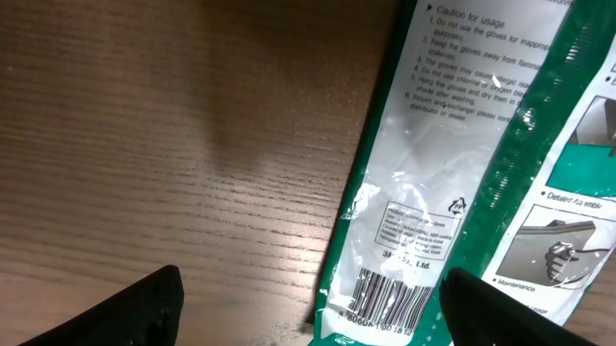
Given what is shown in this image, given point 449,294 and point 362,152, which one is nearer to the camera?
point 449,294

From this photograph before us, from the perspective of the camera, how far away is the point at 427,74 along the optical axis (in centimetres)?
12.0

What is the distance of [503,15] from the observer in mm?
111

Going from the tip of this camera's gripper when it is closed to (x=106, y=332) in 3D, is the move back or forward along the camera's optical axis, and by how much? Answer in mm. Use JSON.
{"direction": "back", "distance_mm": 31}

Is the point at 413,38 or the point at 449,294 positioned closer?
the point at 449,294

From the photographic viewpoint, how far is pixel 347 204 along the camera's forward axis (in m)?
0.146

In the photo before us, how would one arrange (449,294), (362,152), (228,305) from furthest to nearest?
1. (228,305)
2. (362,152)
3. (449,294)

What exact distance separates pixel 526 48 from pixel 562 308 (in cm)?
13.2

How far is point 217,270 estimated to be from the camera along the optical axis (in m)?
0.162

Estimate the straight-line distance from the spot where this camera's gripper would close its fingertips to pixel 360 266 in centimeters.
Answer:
6.5

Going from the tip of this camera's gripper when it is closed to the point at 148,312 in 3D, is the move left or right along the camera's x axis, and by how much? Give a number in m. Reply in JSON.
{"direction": "left", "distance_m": 0.040}

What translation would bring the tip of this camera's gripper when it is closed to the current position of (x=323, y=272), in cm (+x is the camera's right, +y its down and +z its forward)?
(0.8, 1.7, 6.4)

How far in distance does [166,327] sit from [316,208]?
81mm

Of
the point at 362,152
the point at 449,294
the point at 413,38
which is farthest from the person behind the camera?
the point at 362,152

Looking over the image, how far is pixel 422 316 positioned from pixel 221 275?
0.106 meters

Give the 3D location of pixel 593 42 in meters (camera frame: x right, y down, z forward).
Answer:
(0.102, -0.047, 0.112)

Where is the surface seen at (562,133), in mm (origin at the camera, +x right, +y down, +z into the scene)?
(101, -16, 124)

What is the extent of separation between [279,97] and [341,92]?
26 millimetres

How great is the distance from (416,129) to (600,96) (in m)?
0.068

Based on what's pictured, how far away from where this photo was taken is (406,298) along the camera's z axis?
15.6cm

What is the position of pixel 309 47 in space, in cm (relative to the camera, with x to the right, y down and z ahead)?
(0.0, -5.1, 12.6)

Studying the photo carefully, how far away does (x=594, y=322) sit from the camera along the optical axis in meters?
0.181

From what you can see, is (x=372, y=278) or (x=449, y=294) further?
(x=372, y=278)

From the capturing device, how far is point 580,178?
5.12 inches

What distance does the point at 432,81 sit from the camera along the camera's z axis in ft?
0.397

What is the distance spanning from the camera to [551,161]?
5.04 inches

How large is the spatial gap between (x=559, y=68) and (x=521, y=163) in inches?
1.51
